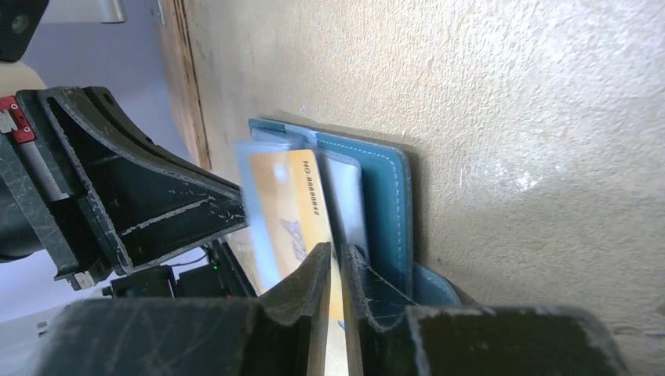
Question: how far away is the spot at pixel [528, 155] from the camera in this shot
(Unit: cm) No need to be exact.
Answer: I'd say 8 cm.

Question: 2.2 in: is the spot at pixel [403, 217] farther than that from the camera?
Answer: Yes

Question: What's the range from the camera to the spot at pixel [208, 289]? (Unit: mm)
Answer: 472 mm, roughly.

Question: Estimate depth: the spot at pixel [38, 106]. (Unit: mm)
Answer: 154 mm from the camera.

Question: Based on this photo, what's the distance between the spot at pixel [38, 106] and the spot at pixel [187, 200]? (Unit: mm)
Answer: That's roughly 78 mm.

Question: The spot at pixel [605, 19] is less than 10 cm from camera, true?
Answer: Yes

